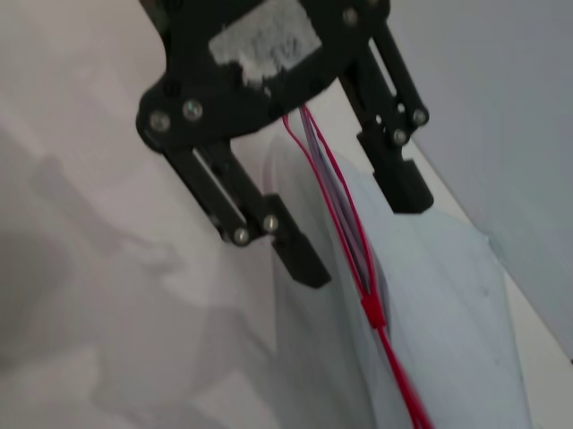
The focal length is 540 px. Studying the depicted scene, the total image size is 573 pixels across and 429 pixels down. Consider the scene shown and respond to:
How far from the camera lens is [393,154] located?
0.601ft

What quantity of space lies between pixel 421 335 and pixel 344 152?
163 mm

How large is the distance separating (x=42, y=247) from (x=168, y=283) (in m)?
0.07

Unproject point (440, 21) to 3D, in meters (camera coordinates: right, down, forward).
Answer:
(0.126, -0.166, 0.467)

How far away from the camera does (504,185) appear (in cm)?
43.6

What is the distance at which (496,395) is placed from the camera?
1.154 ft

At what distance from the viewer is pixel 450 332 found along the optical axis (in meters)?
0.37

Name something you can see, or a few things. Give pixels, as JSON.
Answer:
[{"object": "zipper", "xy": [345, 214]}, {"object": "small red slider", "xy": [369, 307]}]

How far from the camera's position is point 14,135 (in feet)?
1.01

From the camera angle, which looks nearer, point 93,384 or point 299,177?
point 93,384

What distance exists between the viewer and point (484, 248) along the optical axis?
447 mm

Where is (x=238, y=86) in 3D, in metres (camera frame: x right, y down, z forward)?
(-0.015, -0.035, 0.148)

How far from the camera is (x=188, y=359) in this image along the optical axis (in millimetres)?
272

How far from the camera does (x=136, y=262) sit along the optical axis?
0.29 m

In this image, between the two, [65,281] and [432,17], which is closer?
[65,281]

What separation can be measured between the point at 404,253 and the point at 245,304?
0.472 feet

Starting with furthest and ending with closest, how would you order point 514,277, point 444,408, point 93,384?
point 514,277, point 444,408, point 93,384

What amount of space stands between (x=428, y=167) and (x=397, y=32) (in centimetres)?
13.2
